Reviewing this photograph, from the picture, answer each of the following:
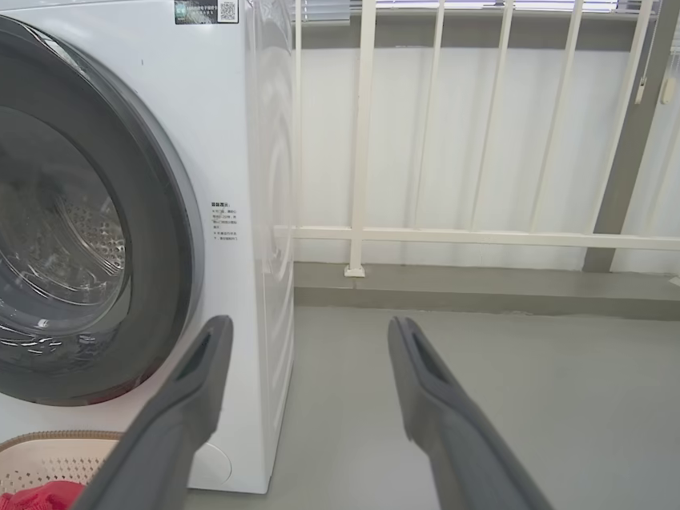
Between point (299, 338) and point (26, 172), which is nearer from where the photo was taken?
point (26, 172)

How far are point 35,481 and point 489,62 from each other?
1647 millimetres

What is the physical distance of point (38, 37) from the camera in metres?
0.365

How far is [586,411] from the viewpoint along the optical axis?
3.021 ft

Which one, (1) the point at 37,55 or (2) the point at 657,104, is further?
(2) the point at 657,104

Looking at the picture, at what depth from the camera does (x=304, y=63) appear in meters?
1.380

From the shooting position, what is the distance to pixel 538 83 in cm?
142.5

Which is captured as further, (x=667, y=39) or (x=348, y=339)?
(x=667, y=39)

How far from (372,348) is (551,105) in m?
1.030

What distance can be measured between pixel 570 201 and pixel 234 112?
1496 mm

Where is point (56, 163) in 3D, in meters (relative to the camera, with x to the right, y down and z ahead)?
(-0.354, -0.116, 0.465)

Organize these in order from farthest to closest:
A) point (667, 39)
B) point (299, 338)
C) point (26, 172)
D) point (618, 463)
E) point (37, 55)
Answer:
point (667, 39)
point (299, 338)
point (618, 463)
point (26, 172)
point (37, 55)

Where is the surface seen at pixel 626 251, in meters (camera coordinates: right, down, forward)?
(1.093, -0.008, 1.617)

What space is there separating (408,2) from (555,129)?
0.607 m

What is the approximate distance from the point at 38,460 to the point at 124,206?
1.568ft

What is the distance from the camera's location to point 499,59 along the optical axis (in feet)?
4.353

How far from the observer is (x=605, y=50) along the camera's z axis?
142.9 centimetres

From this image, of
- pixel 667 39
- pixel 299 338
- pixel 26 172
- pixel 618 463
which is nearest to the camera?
pixel 26 172

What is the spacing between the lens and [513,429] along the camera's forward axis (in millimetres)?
844

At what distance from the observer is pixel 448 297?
138.5cm

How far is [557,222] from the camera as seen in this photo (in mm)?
1598

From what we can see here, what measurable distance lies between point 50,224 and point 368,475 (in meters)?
0.672

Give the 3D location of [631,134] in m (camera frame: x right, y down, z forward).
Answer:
(1.001, -0.413, 1.490)
